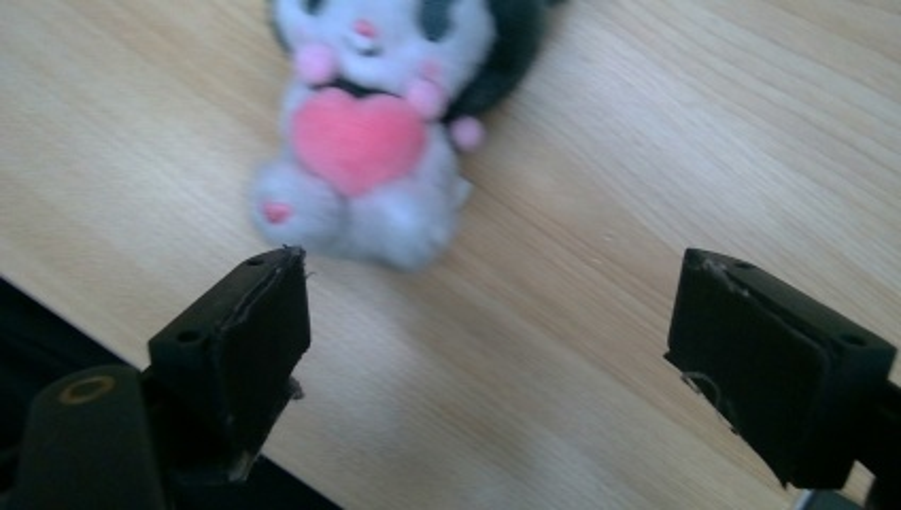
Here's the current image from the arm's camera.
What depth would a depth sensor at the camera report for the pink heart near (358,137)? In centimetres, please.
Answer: 10.8 centimetres
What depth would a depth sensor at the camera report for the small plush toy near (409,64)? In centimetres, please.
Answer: 11.0 centimetres
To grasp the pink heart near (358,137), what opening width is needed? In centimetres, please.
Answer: 2.9 centimetres
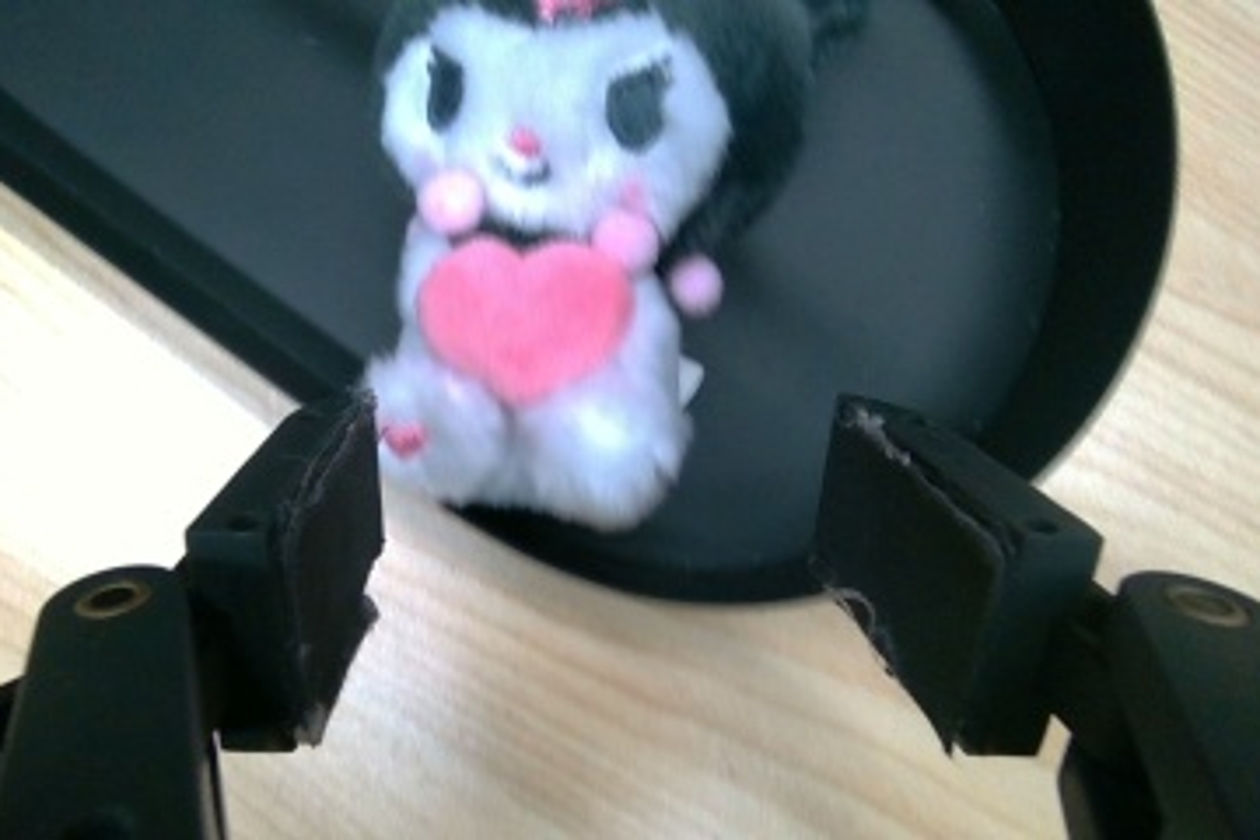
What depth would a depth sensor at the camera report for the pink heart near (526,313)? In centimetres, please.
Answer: 11.1 centimetres
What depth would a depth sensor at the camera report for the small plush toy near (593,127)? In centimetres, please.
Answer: 11.3 centimetres
